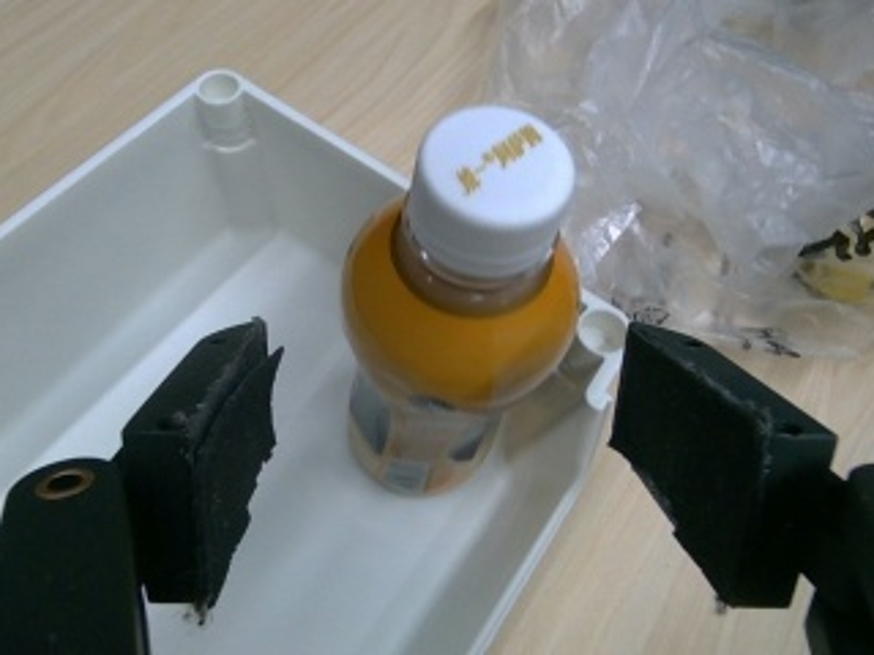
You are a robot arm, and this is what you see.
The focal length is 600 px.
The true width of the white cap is 1.1 inches.
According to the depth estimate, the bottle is 4.6 inches from the camera.
